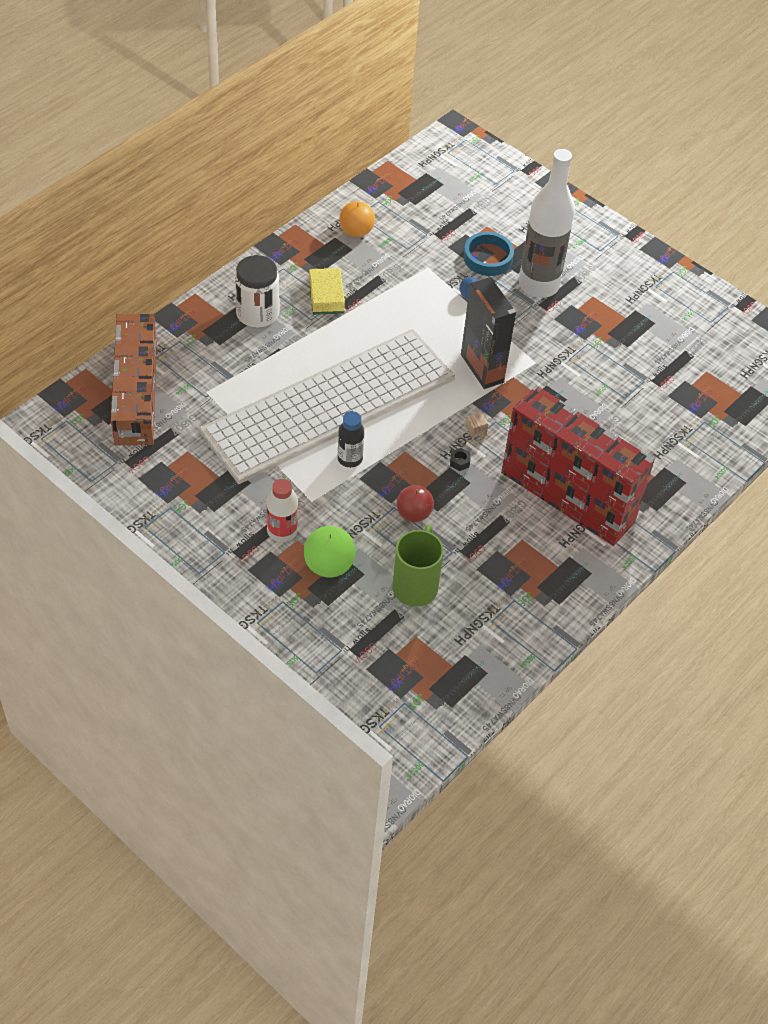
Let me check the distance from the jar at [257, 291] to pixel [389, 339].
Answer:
Measured point to point, the jar at [257, 291] and pixel [389, 339] are 0.25 m apart.
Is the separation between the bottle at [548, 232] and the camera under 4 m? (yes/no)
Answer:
yes
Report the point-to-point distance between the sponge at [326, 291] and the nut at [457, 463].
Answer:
Straight-line distance, the sponge at [326, 291] to the nut at [457, 463]: 0.43 m.
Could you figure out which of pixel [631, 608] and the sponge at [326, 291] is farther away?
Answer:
Ranking pixel [631, 608] and the sponge at [326, 291] by depth, the farther comes out as pixel [631, 608].
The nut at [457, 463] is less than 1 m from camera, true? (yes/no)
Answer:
no
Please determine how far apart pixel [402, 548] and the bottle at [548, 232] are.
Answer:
Pixel [402, 548] and the bottle at [548, 232] sit about 0.67 m from each other.
